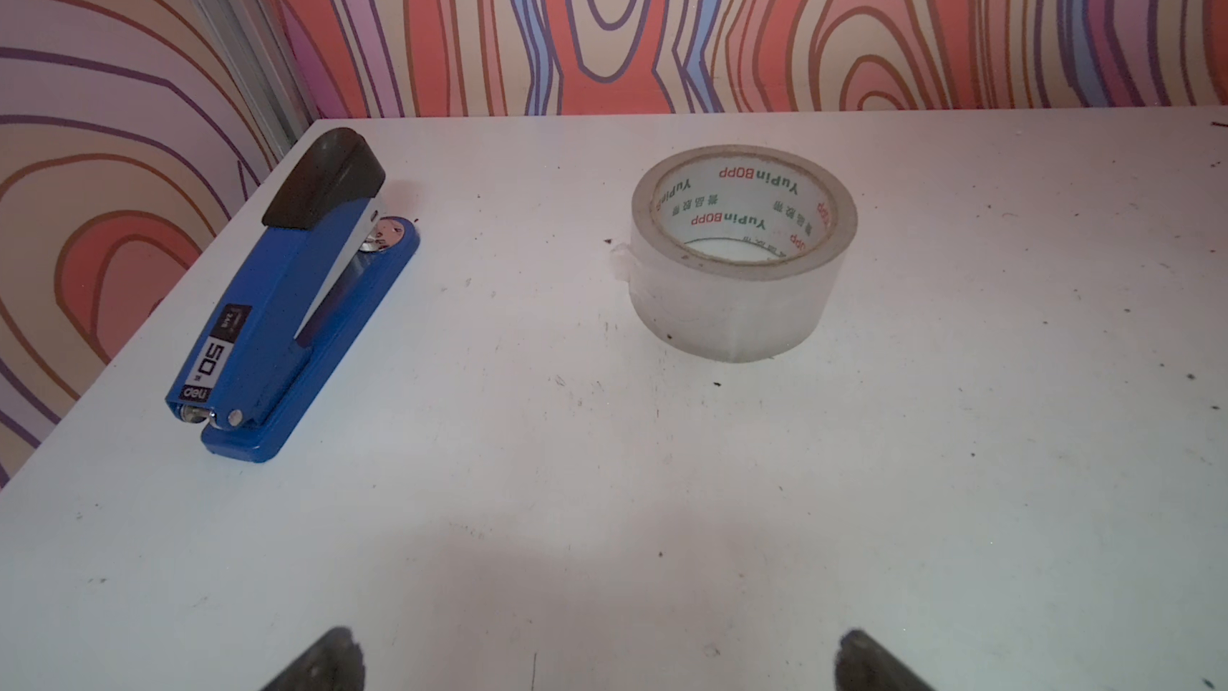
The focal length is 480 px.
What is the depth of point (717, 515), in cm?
17.6
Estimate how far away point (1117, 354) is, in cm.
20.8
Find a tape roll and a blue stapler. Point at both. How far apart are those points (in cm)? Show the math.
Tape roll: pixel (746, 220), depth ≈ 25.4 cm
Blue stapler: pixel (321, 268), depth ≈ 22.0 cm
Difference across the image ≈ 20.8 cm
Depth difference = 25.4 - 22.0 = 3.4 cm
Straight-line distance = √(difference across the image² + depth difference²) = √(20.8² + 3.4²) = 21.1 cm
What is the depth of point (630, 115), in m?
0.370
